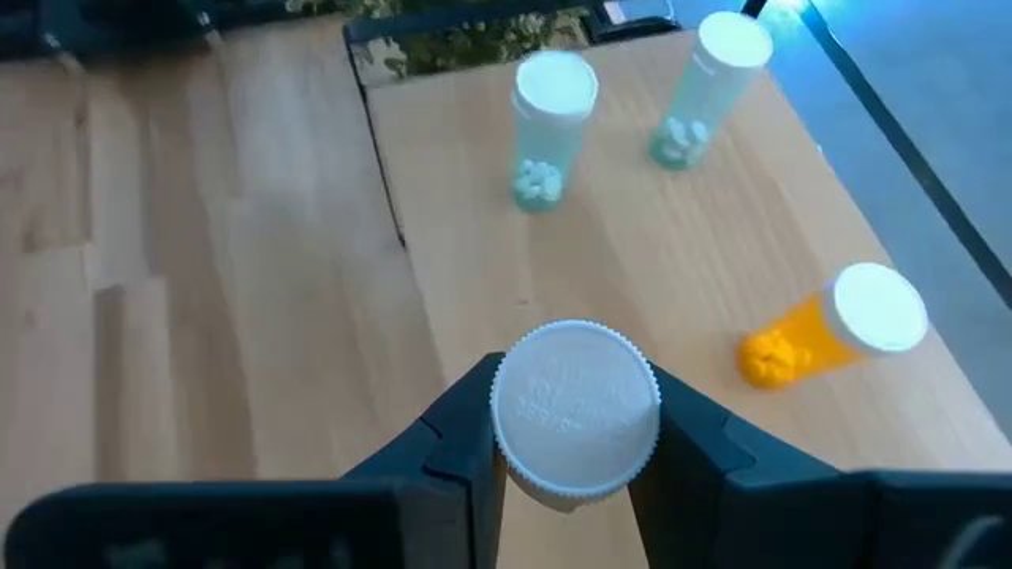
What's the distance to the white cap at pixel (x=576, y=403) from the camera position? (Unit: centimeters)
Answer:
7.8 cm
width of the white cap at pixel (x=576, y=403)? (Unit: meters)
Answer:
0.027 m
